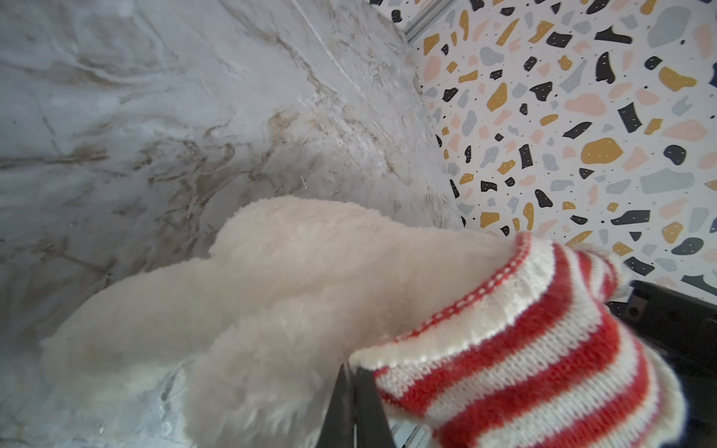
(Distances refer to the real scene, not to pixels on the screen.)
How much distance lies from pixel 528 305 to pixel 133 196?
0.262 m

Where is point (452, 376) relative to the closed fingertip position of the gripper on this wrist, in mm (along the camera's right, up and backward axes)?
(34, 6, 9)

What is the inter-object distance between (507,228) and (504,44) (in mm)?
432

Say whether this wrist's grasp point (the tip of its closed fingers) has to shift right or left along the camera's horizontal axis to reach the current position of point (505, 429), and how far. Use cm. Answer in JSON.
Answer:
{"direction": "right", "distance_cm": 5.1}

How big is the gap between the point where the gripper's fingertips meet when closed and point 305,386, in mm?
19

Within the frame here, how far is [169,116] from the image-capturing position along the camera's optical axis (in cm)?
22.8

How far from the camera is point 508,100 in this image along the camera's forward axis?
0.639 m

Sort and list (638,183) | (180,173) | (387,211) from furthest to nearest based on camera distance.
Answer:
(638,183)
(387,211)
(180,173)

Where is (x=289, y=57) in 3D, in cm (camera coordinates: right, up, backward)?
(-9.1, 23.4, -35.4)

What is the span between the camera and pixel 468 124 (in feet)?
2.297

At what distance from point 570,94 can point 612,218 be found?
27.8 centimetres

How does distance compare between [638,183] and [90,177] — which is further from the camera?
[638,183]

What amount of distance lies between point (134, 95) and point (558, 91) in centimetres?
78.2

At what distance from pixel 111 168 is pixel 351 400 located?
0.237 m

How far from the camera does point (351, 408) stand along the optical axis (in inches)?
2.84

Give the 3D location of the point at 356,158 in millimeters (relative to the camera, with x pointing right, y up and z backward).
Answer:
(3, 117, -408)

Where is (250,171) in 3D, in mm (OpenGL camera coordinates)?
(-112, 64, -271)

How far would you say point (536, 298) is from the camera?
85 millimetres

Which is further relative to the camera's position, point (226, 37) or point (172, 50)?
point (226, 37)

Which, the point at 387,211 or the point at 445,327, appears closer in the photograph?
the point at 445,327

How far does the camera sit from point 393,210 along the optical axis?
0.449 meters

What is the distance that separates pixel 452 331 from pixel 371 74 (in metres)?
0.542

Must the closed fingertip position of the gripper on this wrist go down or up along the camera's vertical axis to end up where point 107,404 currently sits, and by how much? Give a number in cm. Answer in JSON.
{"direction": "down", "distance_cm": 5.0}

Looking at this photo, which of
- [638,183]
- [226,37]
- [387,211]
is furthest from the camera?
[638,183]

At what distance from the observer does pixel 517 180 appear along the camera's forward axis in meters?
0.656

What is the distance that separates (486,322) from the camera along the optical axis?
0.278 ft

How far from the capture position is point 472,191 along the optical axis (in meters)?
0.722
